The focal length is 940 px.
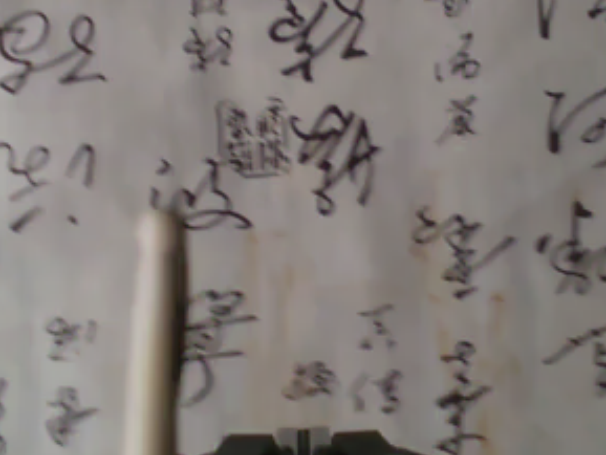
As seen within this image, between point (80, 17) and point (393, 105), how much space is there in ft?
0.420

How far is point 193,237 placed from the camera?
0.374 m

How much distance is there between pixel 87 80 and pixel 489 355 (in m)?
0.193

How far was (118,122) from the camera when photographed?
37.2 cm

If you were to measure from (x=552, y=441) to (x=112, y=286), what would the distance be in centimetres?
18.4

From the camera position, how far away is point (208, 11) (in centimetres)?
37.2

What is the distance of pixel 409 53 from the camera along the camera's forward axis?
14.76 inches

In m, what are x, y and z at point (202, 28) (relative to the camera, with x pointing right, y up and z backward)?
(-0.040, 0.079, -0.373)

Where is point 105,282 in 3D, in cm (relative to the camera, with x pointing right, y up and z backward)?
(-7.7, -2.1, -37.4)

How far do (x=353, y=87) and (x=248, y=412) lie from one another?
0.442ft

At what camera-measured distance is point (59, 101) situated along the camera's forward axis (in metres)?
0.371

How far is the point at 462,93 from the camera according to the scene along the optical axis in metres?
0.375

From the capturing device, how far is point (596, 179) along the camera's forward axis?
0.377m

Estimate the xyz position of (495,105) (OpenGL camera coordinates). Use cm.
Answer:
(7.7, 4.9, -37.6)

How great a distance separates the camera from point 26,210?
0.371 metres

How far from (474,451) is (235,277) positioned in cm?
11.7

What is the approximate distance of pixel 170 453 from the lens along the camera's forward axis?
374 millimetres

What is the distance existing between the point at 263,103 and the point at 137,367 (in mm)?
115
